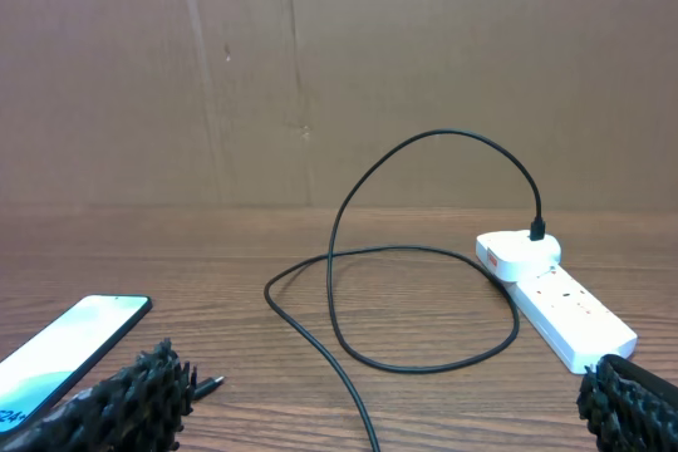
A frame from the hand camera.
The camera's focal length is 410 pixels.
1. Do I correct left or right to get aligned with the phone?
Left
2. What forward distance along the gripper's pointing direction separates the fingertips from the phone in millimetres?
179 mm
